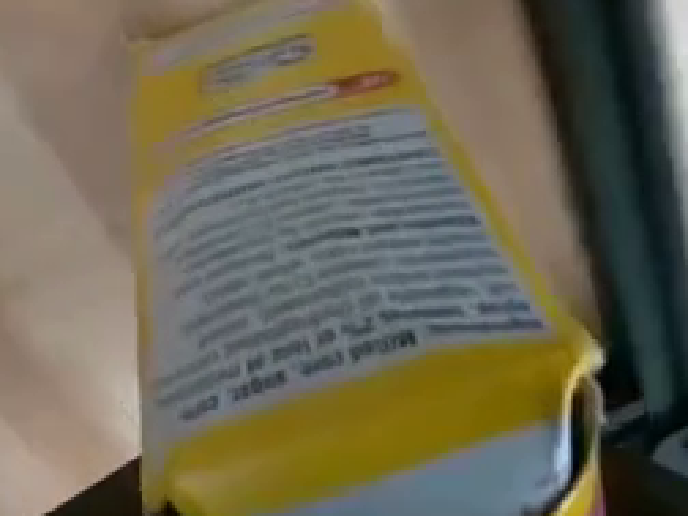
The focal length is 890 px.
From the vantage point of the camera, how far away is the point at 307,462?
0.216 feet

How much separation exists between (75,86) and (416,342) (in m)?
0.119

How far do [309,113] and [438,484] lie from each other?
6.5 centimetres

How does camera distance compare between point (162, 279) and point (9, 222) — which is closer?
point (162, 279)

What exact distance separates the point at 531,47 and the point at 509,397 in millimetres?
143

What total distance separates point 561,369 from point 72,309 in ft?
0.481

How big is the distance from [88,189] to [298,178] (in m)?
0.091

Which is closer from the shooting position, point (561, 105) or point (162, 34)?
point (162, 34)

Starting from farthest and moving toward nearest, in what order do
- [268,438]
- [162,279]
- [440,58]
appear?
1. [440,58]
2. [162,279]
3. [268,438]

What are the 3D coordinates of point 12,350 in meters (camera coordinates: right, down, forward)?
(-0.074, 0.021, 0.193)

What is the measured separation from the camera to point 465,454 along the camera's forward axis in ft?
0.217

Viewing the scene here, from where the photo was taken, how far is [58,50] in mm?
165

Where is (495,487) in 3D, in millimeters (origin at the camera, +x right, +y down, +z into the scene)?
(11, 17, 66)

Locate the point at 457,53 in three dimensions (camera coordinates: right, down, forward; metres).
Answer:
(0.024, -0.042, 0.191)

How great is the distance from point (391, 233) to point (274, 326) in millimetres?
17

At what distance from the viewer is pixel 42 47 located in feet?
0.538

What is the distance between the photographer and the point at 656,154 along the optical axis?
197 mm

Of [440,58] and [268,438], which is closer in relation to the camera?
[268,438]

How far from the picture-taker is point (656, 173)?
200 millimetres

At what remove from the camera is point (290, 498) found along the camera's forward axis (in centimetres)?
6.6

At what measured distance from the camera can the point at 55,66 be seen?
16.6 cm

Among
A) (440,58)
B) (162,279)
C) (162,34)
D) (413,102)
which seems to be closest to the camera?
(162,279)

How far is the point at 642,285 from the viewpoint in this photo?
215 mm
